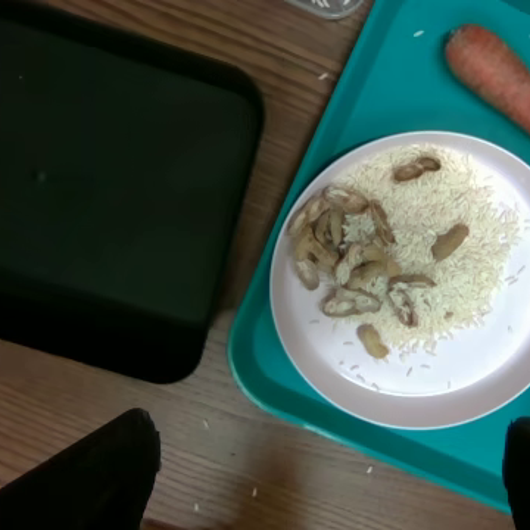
If the carrot had to be moved to sit on the centre marker, should it go right or left?
A: left B: right
A
After a quarter turn to the left, which edge would the round plate @ x=424, y=390 be closer to, the top or bottom?
A: bottom B: top
B
To tow the round plate @ x=424, y=390 toward the nearer side edge of the picture, do you pull it left?
A: yes B: no
B
